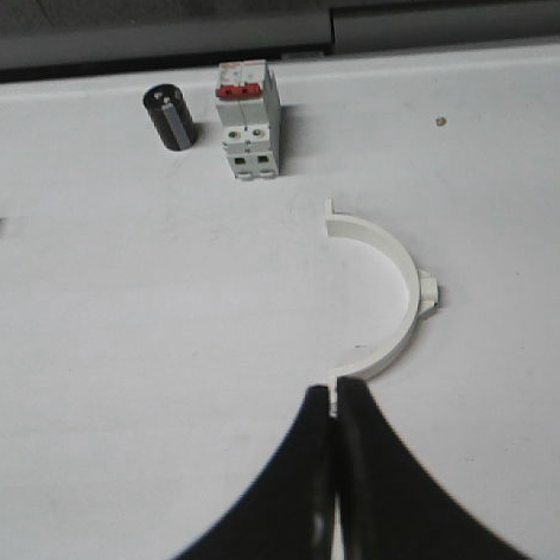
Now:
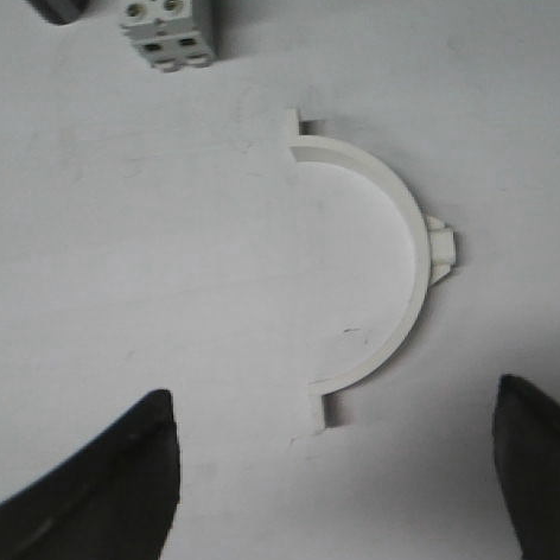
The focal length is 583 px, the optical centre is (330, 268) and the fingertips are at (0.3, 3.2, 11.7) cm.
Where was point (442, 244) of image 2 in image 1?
[428, 285]
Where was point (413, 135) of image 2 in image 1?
[412, 224]
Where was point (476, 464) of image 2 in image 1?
[450, 444]
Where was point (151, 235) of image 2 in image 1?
[220, 277]
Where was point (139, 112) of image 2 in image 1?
[222, 202]
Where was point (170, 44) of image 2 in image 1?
[251, 159]
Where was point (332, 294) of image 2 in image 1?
[347, 321]
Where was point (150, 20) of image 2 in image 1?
[242, 141]
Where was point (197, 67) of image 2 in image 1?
[266, 178]
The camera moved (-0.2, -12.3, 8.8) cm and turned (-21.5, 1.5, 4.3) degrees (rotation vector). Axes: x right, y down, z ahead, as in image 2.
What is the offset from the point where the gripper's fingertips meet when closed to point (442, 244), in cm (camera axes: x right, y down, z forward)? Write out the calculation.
Same point in image 1: (428, 285)
Lens distortion: small
Corrected for the turn = (428, 285) rotated by (21.5, -1.5, -4.3) degrees = (410, 51)
Disparity in y = 51 − 244 = -193 px
Pixels from centre = 51 − 268 = -217 px
Depth = (focal length × move down − pixels from centre × move ahead) ÷ disparity = (583 × (-12.3) − (-217) × 8.8) ÷ (-193) = (-7170.9 − (-1909.6)) ÷ (-193) = -5261.3 ÷ (-193) = 27.3 cm
Right of the camera = (x − centre x) × depth ÷ focal length = (442 − 330) × 27.3 ÷ 583 = 5.2 cm
Down from the camera = (y − centre y) × depth ÷ focal length = (244 − 268) × 27.3 ÷ 583 = -1.1 cm
From the fingertips = (right, down, depth) − fingertips = (5.2, -1.1, 27.3) − (0.3, 3.2, 11.7) = (4.9, -4.3, 15.6) cm
Between the fingers? no
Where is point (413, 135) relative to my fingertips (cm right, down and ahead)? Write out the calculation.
Same point in image 1: (412, 224)
Lens distortion: small
Corrected for the turn = (412, 224) rotated by (21.5, -1.5, -4.3) degrees = (392, -20)
Disparity in y = -20 − 135 = -155 px
Pixels from centre = -20 − 268 = -288 px
Depth = (focal length × move down − pixels from centre × move ahead) ÷ disparity = (583 × (-12.3) − (-288) × 8.8) ÷ (-155) = (-7170.9 − (-2534.4)) ÷ (-155) = -4636.5 ÷ (-155) = 29.9 cm
Right of the camera = (x − centre x) × depth ÷ focal length = (413 − 330) × 29.9 ÷ 583 = 4.3 cm
Down from the camera = (y − centre y) × depth ÷ focal length = (135 − 268) × 29.9 ÷ 583 = -6.8 cm
From the fingertips = (right, down, depth) − fingertips = (4.3, -6.8, 29.9) − (0.3, 3.2, 11.7) = (4.0, -10.0, 18.2) cm
Between the fingers? no
